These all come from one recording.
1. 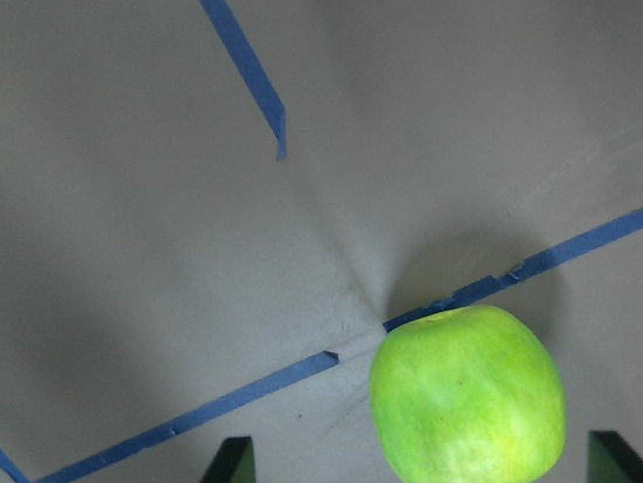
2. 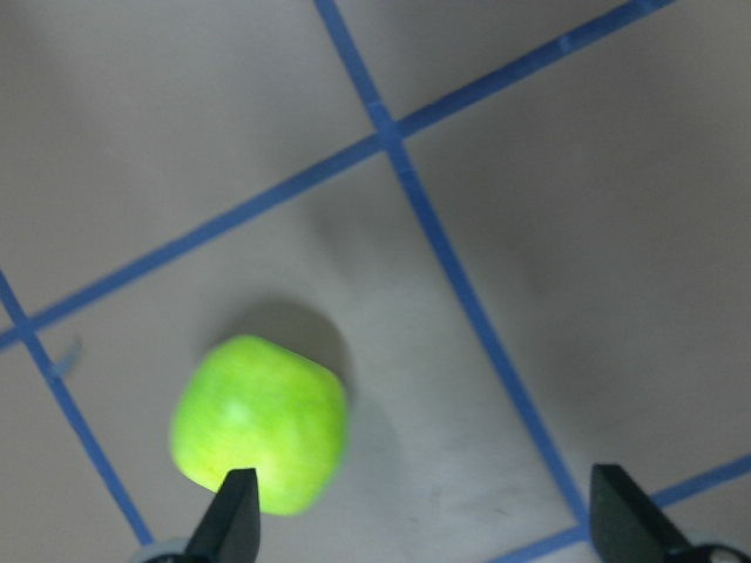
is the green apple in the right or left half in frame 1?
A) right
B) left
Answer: A
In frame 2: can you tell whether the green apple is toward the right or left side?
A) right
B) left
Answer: B
